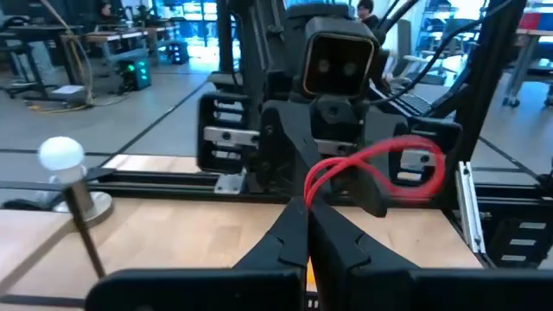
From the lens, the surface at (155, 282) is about 3.5 centimeters away.
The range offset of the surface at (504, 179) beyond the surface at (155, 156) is 143.8 centimeters.
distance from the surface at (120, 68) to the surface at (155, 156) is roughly 410.3 centimeters
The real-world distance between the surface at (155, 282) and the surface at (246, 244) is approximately 43.5 centimeters.
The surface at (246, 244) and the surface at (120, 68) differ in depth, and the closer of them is the surface at (246, 244).
